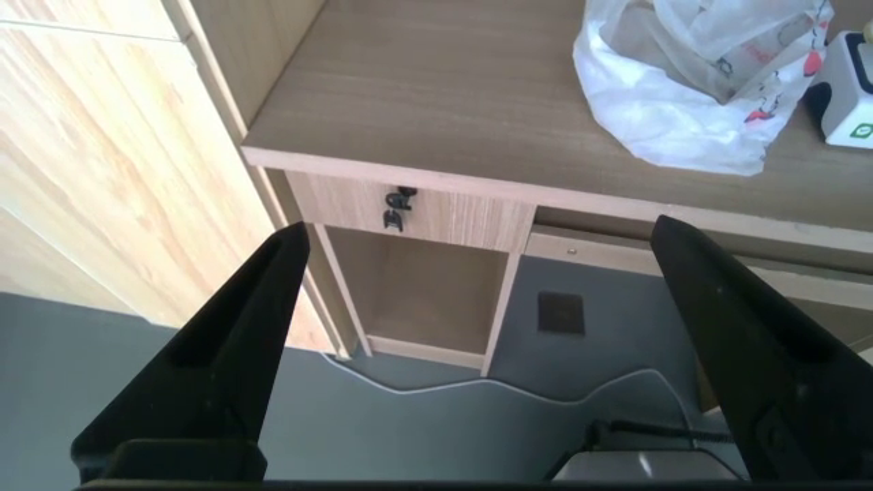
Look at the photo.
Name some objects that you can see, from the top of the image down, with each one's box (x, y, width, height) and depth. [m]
- white plastic bag: [574, 0, 259, 175], 0.532 m
- wooden cabinet: [0, 0, 356, 356], 0.586 m
- wooden cabinet: [288, 173, 247, 79], 0.539 m
- wooden cabinet: [319, 226, 195, 144], 1.034 m

